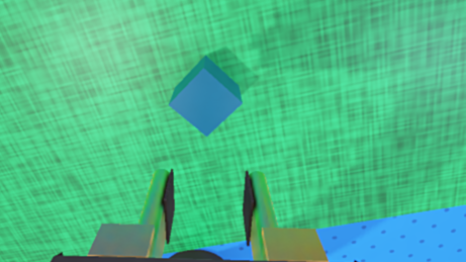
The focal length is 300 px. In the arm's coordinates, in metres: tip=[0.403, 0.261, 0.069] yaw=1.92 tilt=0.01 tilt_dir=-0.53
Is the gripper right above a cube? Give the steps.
Cube: at (206, 96)
Where the gripper would land: (211, 101)
Gap right in the image ≈ -0.004 m
Gap up in the image ≈ 0.005 m
Image right, in the arm's axes = (cos(yaw), sin(yaw)) = (cos(1.92), sin(1.92)) = (-0.342, 0.940)
Image up, in the arm's axes = (-sin(yaw), cos(yaw)) = (-0.940, -0.342)
Move = gap right × image right + gap up × image up = -0.004 × (-0.342, 0.940) + 0.005 × (-0.940, -0.342) = (-0.003, -0.005) m
Goal = tip + move = (0.403, 0.261) + (-0.003, -0.005) = (0.400, 0.256) m
Length of the move = √((-0.003)² + (-0.005)²) = 0.006 m
Lined up (within 0.02 m)? 0.006 < 0.02, so yes
